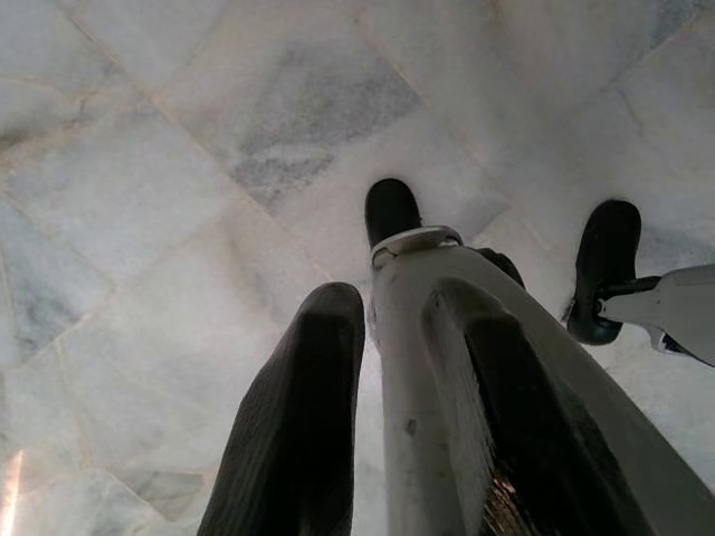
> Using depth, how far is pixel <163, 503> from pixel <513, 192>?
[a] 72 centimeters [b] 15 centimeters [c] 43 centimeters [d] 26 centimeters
a
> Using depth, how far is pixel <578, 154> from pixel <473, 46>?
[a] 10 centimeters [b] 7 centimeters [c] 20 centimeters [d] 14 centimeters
c
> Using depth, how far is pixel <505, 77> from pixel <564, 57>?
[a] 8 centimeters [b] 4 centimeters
a
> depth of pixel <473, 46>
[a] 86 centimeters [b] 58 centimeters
b
